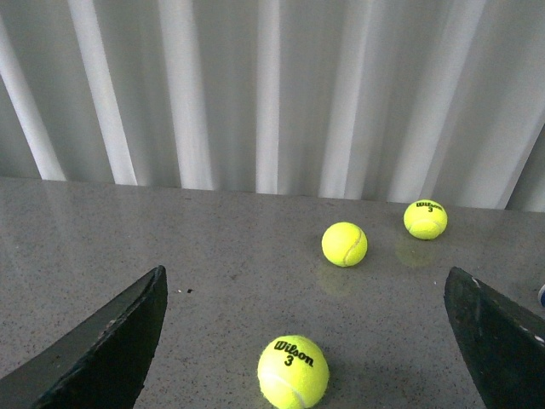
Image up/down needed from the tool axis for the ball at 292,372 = down
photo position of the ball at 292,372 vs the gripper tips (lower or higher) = lower
